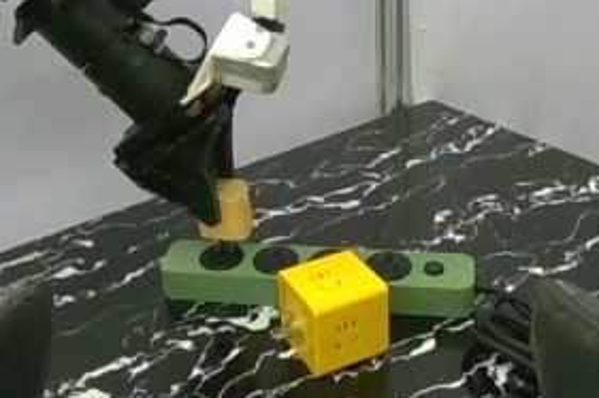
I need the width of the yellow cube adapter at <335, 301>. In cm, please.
~7.7 centimeters
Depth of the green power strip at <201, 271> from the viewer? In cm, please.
~66.6 centimeters
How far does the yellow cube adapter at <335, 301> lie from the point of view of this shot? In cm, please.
~56.8 centimeters
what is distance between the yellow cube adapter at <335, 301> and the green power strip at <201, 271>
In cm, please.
~14.2 centimeters
